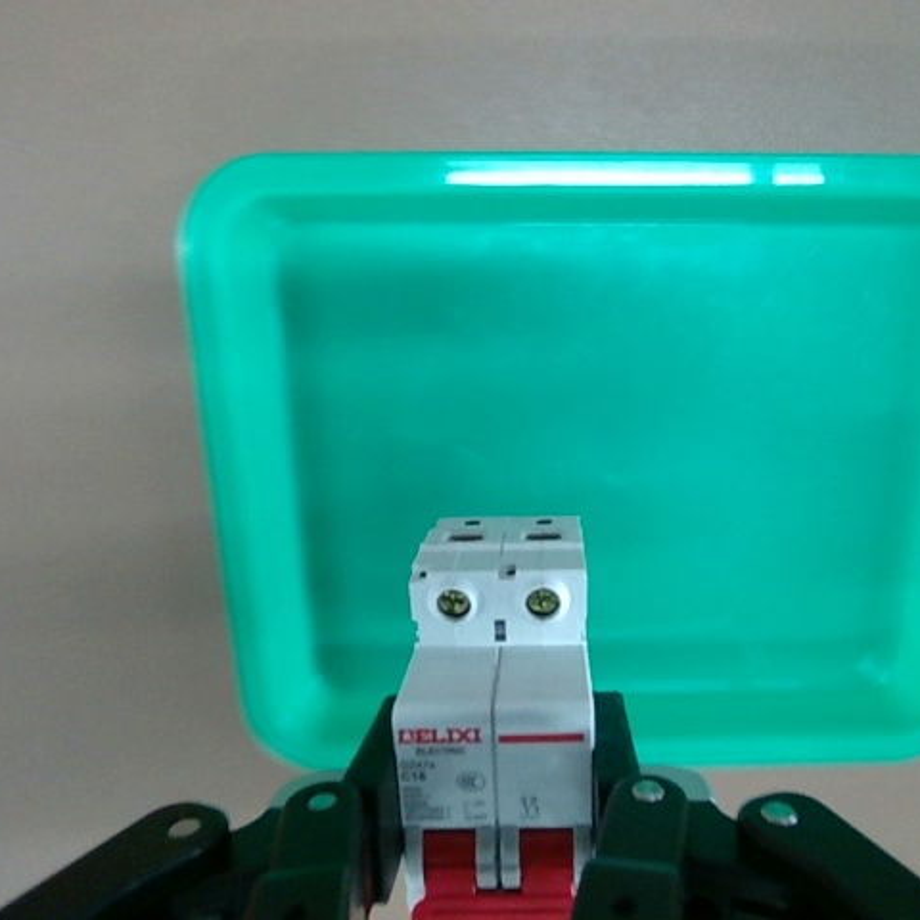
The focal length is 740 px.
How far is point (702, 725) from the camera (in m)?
0.339
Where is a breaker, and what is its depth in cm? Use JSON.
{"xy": [493, 713], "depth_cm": 13.3}
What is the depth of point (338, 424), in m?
0.316
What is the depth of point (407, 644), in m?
0.346
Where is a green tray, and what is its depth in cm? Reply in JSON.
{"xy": [765, 365], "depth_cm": 31.1}
